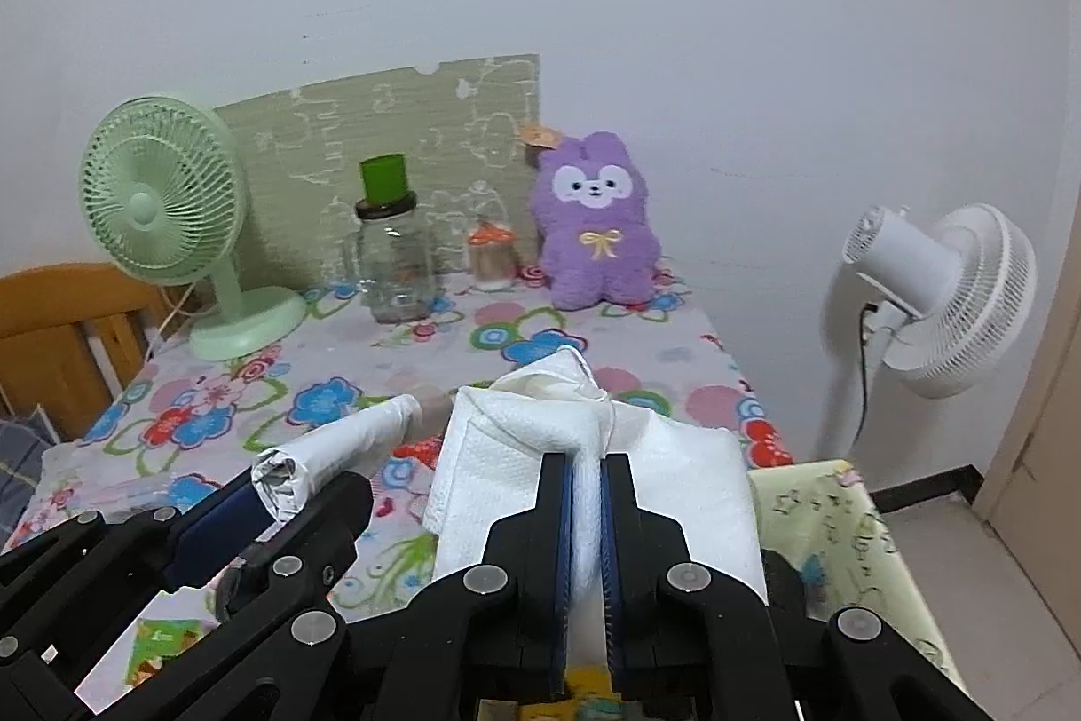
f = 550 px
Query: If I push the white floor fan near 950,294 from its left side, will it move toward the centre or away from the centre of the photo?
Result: away from the centre
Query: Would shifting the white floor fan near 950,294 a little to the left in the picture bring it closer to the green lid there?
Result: yes
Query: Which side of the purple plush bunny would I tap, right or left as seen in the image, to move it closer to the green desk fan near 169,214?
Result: right
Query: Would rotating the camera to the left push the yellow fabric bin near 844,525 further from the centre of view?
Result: yes
